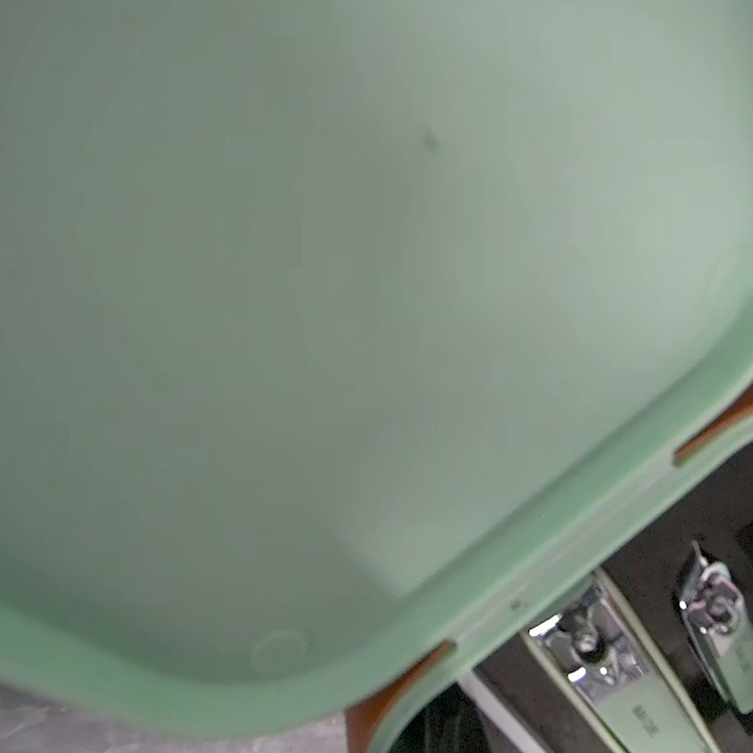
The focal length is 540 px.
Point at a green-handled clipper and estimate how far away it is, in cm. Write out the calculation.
Pixel: (594, 648)
Endpoints: (594, 727), (667, 672)
Apparent span = √((667 - 594)² + (727 - 672)²) = 91 px
Real span ≈ 1.8 cm
Depth = focal length × real span / apparent span = 540 × 1.8 / 91 = 10.7 cm
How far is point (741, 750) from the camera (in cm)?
12.5
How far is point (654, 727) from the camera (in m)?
0.113
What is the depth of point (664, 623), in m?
0.106
